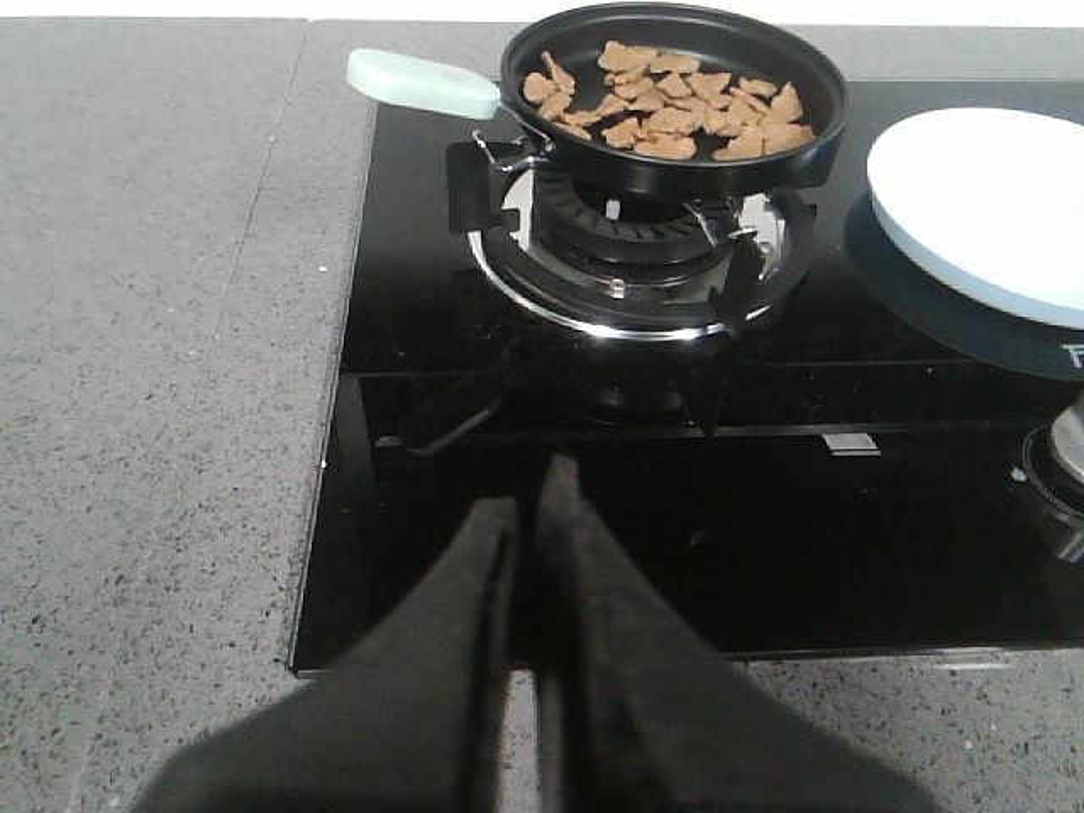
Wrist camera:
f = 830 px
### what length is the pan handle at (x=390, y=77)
61 mm

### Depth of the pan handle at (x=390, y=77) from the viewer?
321 mm

